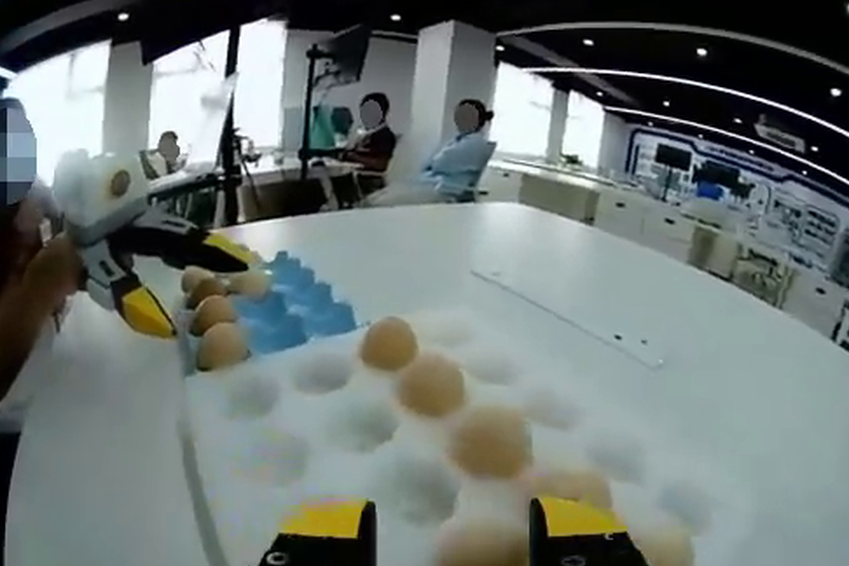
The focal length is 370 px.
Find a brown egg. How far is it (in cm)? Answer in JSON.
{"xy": [490, 446], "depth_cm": 17.3}
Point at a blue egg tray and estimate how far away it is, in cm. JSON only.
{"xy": [299, 311], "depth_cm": 28.8}
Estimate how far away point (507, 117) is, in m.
5.11
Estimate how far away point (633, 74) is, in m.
3.92
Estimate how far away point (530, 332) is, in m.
0.38
